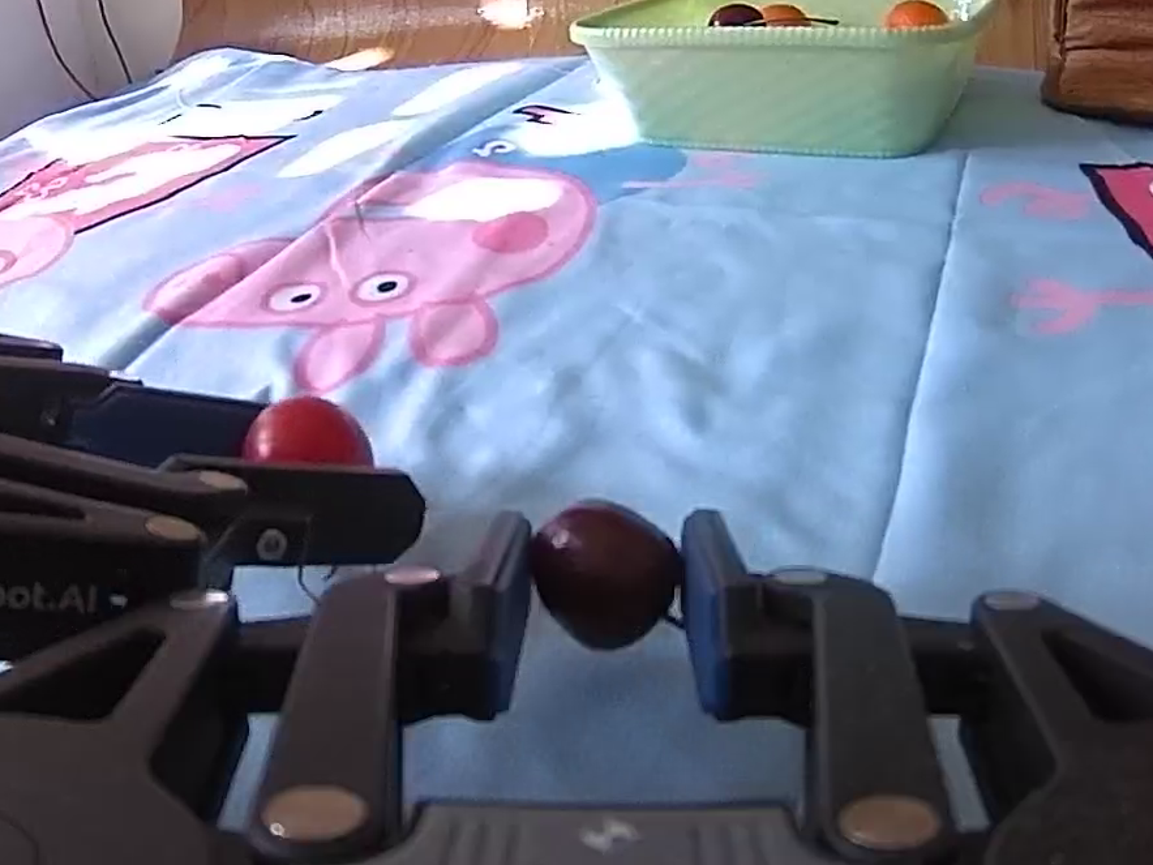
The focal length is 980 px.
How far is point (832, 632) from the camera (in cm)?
8.4
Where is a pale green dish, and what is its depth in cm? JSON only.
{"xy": [852, 89], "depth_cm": 35.7}
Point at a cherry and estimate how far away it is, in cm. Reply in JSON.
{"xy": [300, 431], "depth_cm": 18.8}
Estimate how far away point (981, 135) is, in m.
0.386
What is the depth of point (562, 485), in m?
0.214
